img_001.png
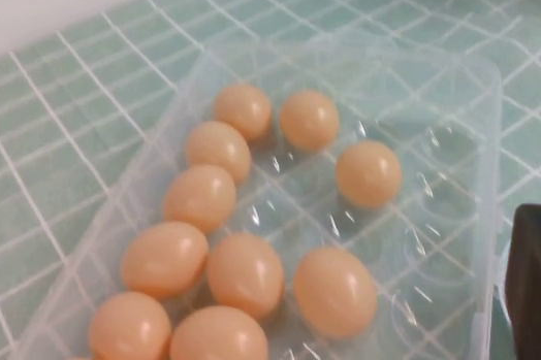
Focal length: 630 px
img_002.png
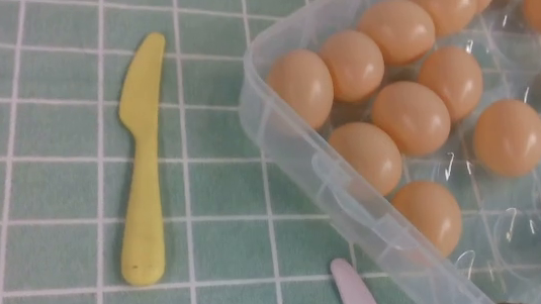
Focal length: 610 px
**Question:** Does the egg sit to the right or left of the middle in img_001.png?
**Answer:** left

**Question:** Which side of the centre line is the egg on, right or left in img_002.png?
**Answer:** right

